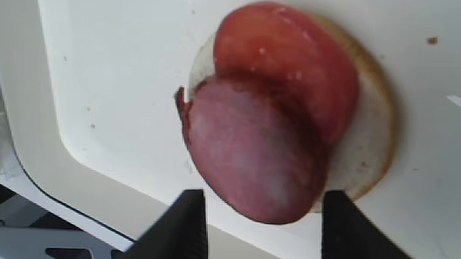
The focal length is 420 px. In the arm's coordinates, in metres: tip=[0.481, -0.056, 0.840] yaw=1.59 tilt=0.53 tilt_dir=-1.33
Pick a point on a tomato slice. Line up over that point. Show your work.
Tomato slice: at (269, 40)
Where the gripper would land: (315, 159)
Error right in the image ≈ -0.020 m
Error up in the image ≈ 0.039 m
Image right, in the arm's axes = (cos(yaw), sin(yaw)) = (cos(1.59), sin(1.59)) = (-0.019, 1.000)
Image up, in the arm's axes = (-sin(yaw), cos(yaw)) = (-1.000, -0.019)
Move = error right × image right + error up × image up = -0.020 × (-0.019, 1.000) + 0.039 × (-1.000, -0.019) = (-0.039, -0.021) m
Goal = tip + move = (0.481, -0.056) + (-0.039, -0.021) = (0.442, -0.077) m
Distance to move = √((-0.039)² + (-0.021)²) = 0.044 m
Lined up already (within 0.02 m)? 0.044 ≥ 0.02, so no
